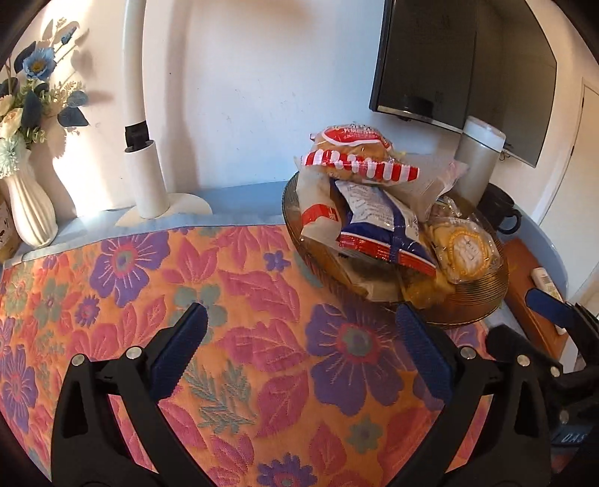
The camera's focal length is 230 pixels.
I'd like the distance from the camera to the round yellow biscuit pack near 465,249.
About 19 centimeters.
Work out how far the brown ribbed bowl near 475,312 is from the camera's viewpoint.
About 15 centimeters.
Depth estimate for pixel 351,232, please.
About 15 centimeters.
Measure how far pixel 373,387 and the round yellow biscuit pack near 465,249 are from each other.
About 16 centimeters.
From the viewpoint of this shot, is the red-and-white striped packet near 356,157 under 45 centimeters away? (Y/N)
Y.
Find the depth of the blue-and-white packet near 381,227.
About 16 centimeters.
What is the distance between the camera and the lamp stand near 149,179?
About 25 centimeters.
